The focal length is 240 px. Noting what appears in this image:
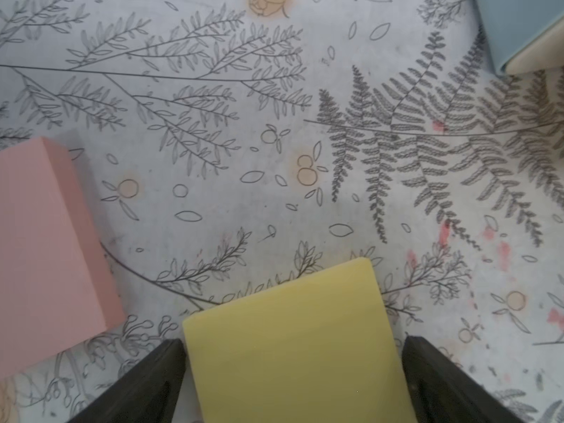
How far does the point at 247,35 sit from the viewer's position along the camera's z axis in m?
0.113

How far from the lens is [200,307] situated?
10.1cm

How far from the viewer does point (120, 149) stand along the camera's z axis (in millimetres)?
108

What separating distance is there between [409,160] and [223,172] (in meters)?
0.084

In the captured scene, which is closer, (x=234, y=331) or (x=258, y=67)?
(x=234, y=331)

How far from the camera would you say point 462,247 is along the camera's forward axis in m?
0.104

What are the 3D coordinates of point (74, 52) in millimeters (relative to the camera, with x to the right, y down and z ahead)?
(-94, -68, 112)

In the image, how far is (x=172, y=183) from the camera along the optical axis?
0.106 metres

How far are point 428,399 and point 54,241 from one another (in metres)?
0.147

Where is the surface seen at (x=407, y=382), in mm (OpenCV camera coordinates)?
(48, 61, 89)

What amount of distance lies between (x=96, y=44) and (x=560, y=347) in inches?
9.57

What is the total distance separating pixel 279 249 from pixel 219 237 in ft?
0.086

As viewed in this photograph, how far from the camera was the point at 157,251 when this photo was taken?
0.340ft

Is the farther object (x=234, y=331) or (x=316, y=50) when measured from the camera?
(x=316, y=50)

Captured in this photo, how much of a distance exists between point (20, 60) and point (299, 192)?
138 mm

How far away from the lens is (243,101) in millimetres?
110

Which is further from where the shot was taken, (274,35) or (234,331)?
(274,35)

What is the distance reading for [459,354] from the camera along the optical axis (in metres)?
0.099

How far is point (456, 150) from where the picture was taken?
10.8cm

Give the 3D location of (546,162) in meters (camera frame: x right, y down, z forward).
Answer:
(0.124, -0.022, 0.107)

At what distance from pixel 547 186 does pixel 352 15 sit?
0.119m
